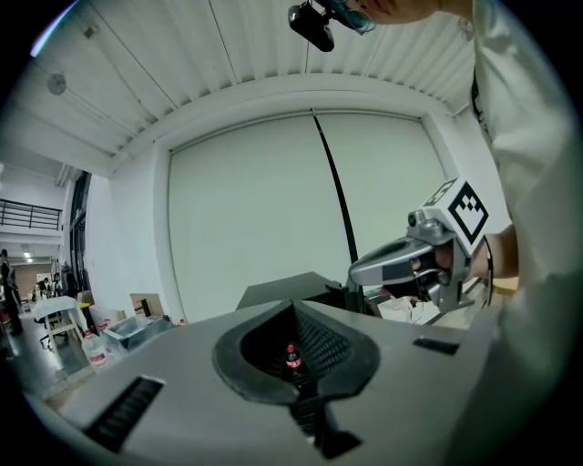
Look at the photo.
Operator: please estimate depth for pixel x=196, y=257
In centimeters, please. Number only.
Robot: 118
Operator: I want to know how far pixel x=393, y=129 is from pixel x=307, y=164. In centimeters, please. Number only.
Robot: 136
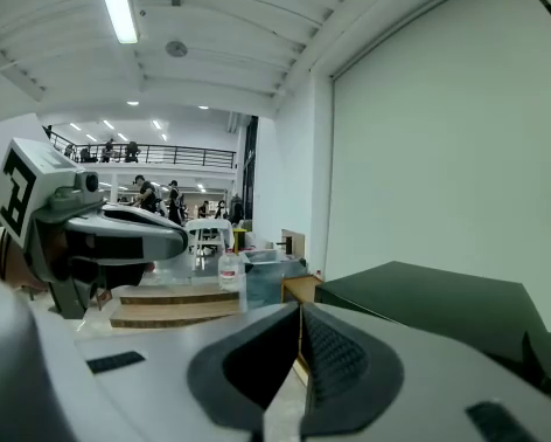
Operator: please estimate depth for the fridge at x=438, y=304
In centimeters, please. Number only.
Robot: 21
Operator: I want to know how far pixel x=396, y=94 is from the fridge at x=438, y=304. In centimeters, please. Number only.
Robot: 127
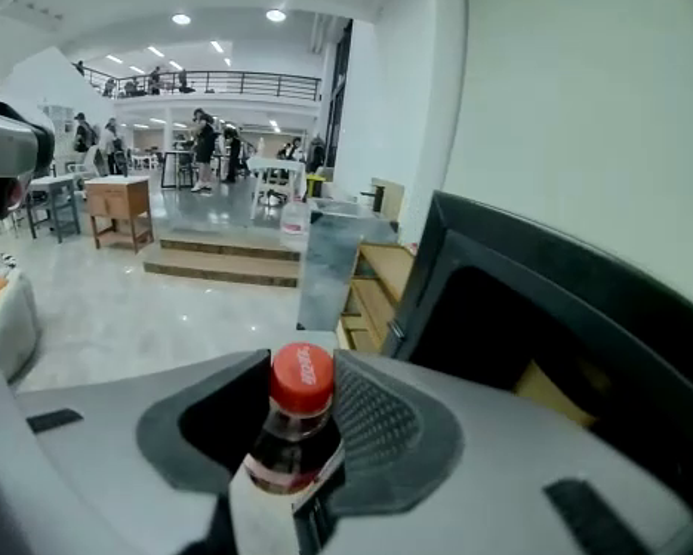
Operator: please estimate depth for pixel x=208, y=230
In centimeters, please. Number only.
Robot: 223
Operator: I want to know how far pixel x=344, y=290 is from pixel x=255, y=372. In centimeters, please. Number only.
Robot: 133
